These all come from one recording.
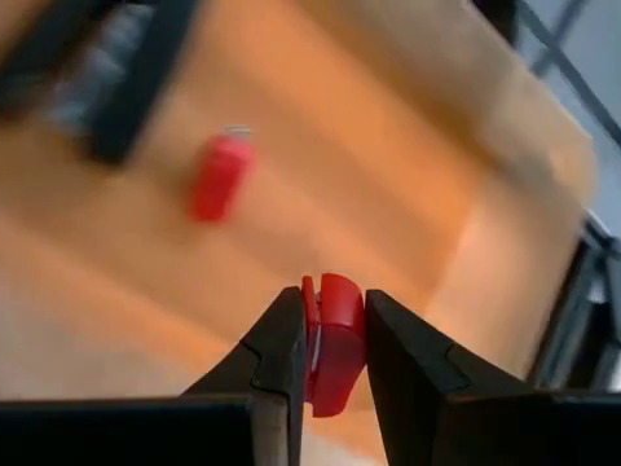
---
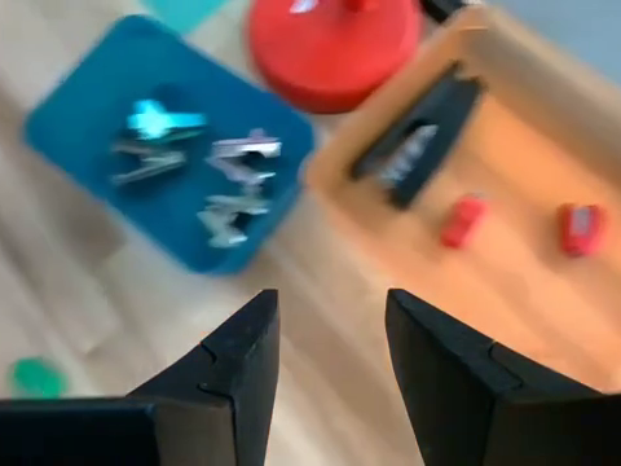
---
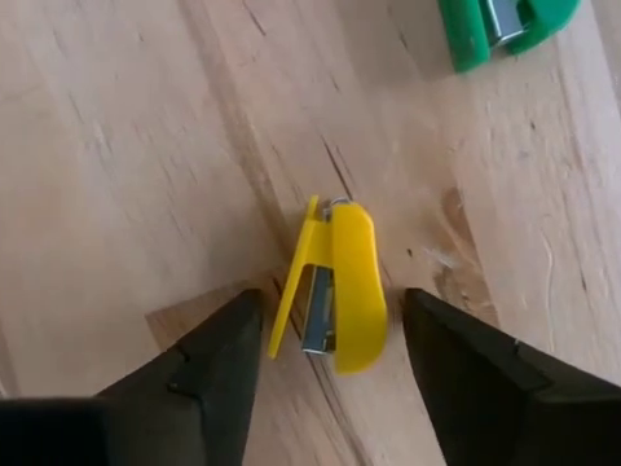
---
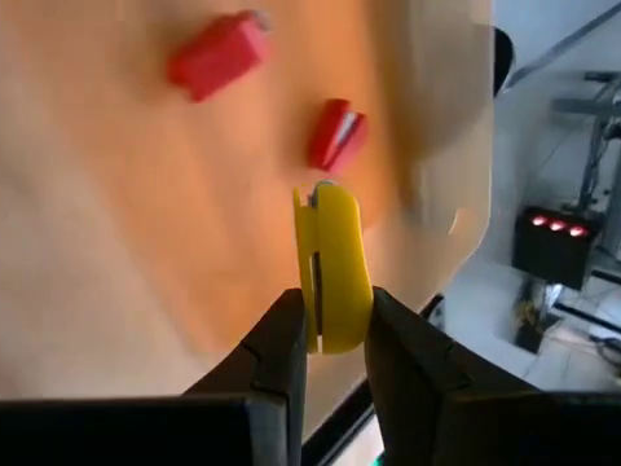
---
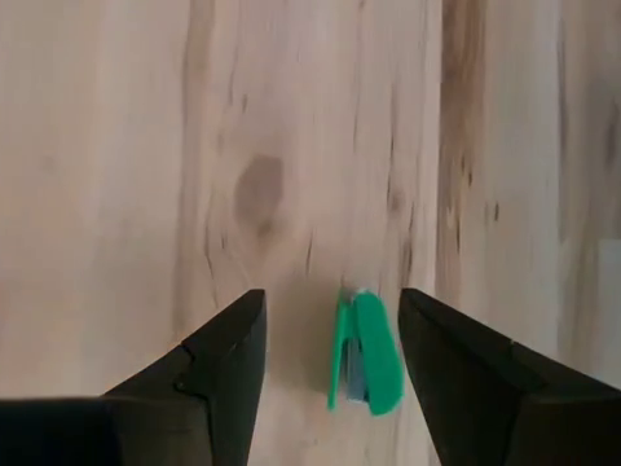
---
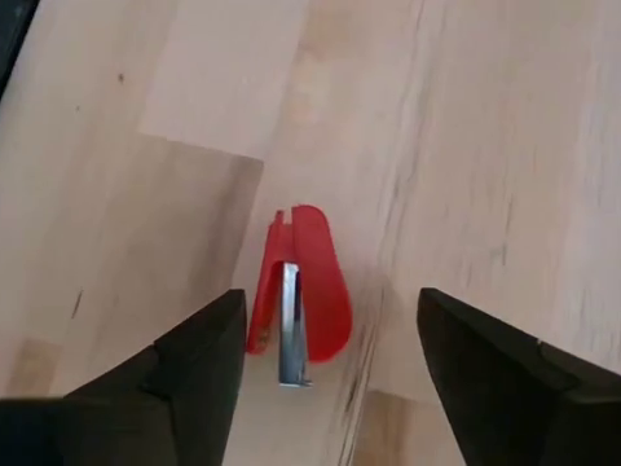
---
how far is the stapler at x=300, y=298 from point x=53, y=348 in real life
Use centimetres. Around 8.2cm
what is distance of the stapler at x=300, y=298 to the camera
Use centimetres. Around 10.0cm
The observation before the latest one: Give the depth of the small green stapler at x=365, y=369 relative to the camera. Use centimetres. Around 13.5cm
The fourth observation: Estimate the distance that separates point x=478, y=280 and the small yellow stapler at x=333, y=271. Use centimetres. Around 232.1cm
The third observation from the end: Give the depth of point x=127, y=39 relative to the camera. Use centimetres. Around 15.3cm
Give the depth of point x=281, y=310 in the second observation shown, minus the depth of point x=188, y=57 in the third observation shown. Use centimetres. 21.0cm
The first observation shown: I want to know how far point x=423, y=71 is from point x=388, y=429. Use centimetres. Around 20.3cm
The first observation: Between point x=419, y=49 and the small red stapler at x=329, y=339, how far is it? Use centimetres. Around 18.5cm
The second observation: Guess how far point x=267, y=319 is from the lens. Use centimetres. Around 8.6cm
